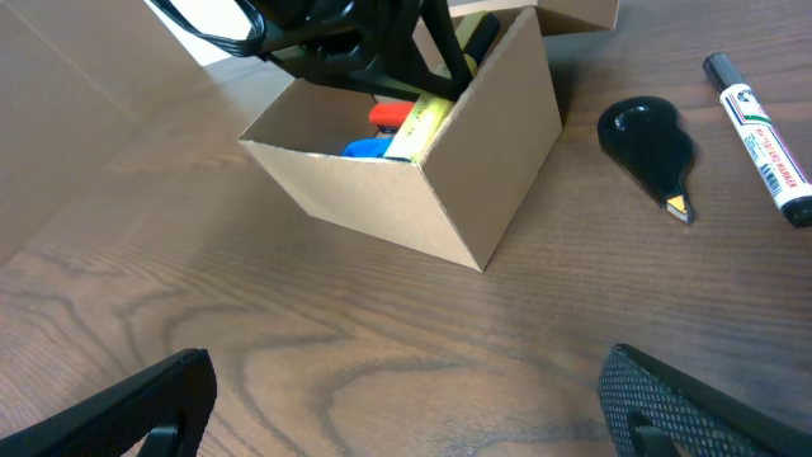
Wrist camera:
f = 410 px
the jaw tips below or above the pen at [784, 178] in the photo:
below
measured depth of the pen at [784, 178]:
20.1 centimetres
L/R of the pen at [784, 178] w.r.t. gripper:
right
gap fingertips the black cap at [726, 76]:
29.0 centimetres
